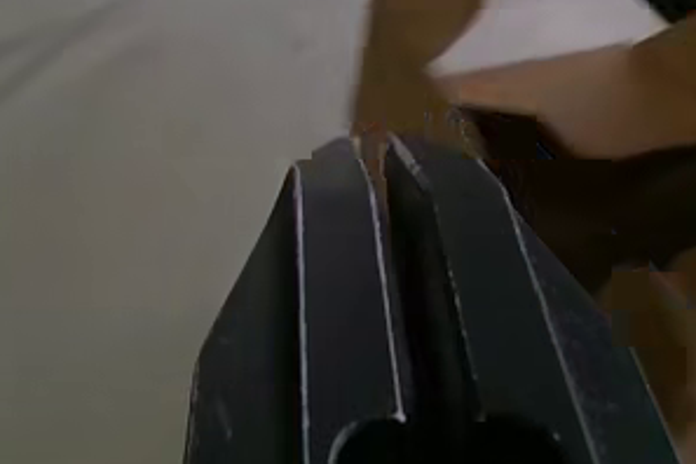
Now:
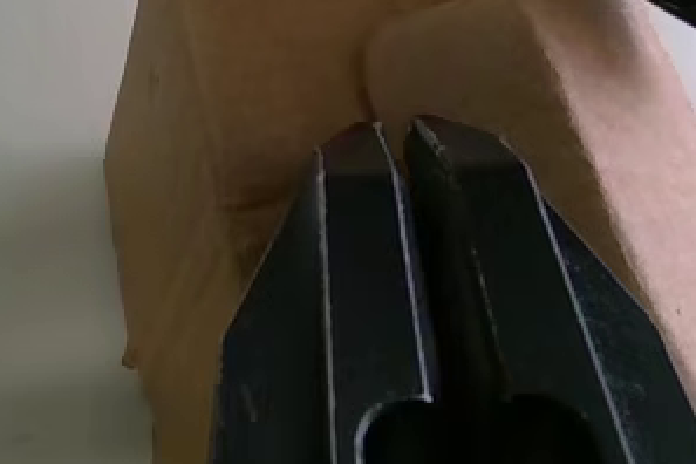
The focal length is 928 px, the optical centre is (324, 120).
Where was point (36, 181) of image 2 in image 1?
hidden
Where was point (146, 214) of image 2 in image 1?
hidden
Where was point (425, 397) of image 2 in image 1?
on the gripper
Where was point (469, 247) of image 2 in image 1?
on the gripper
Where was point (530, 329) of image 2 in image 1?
on the gripper
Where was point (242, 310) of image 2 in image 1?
on the gripper
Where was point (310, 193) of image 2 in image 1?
on the gripper
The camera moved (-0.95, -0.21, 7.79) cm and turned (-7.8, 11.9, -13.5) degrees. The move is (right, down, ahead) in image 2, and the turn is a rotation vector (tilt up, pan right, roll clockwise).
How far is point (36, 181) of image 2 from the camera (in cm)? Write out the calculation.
In image 1: hidden, so can't triangulate
Depth ≈ 15.2 cm
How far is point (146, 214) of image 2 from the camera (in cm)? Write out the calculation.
In image 1: hidden, so can't triangulate
Depth ≈ 12.9 cm
